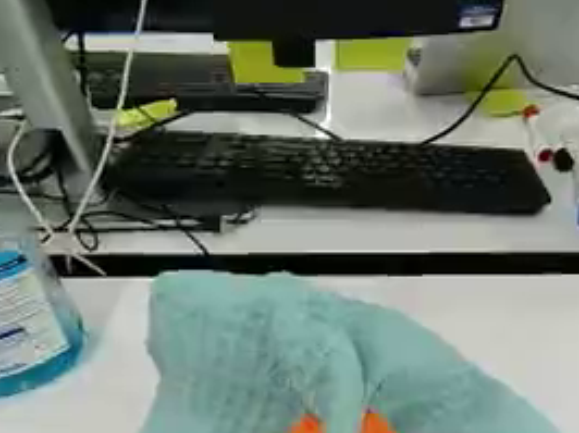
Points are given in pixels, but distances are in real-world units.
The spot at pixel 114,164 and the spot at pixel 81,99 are 7 centimetres apart.
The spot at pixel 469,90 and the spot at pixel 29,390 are 66 centimetres apart.
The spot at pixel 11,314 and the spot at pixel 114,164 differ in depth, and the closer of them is the spot at pixel 11,314.
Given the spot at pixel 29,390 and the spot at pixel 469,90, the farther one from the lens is the spot at pixel 469,90.
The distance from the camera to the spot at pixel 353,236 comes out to 51 centimetres.
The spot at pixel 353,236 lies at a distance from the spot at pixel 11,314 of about 29 centimetres.
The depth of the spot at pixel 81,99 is 52 centimetres.
